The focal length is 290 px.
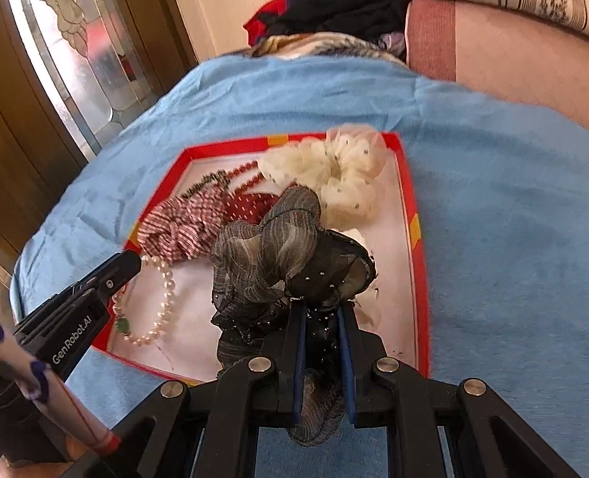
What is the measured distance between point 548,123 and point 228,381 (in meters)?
0.517

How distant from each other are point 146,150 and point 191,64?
76.4 centimetres

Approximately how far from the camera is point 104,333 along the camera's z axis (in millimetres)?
210

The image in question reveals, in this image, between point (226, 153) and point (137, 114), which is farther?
point (137, 114)

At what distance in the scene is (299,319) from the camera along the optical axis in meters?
0.102

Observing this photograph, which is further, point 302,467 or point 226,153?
point 226,153

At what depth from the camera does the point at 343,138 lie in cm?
25.6

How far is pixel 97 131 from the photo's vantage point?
74.4 cm

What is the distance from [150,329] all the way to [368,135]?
26.1cm

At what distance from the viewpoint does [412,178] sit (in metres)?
0.267

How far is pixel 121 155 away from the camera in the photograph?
0.458m

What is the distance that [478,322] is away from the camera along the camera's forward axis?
0.551 ft

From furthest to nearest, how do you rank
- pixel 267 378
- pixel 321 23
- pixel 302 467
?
pixel 321 23, pixel 302 467, pixel 267 378

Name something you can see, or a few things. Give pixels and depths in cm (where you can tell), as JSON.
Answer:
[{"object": "dark red dotted scrunchie", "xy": [248, 202], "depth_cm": 23.6}, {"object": "pearl necklace", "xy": [163, 309]}, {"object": "red-rimmed white tray", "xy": [411, 212], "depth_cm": 21.3}, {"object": "red-checked scrunchie", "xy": [178, 225], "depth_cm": 23.6}, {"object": "blue cloth", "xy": [532, 216], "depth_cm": 20.1}, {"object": "cream scrunchie", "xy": [337, 173], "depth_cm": 24.7}]

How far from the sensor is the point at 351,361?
0.080m

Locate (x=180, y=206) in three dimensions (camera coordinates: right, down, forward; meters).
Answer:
(-0.108, -0.030, 0.253)

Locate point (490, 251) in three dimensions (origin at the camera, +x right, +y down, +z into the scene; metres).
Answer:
(0.162, 0.011, 0.197)

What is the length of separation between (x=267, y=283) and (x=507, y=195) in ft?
0.824
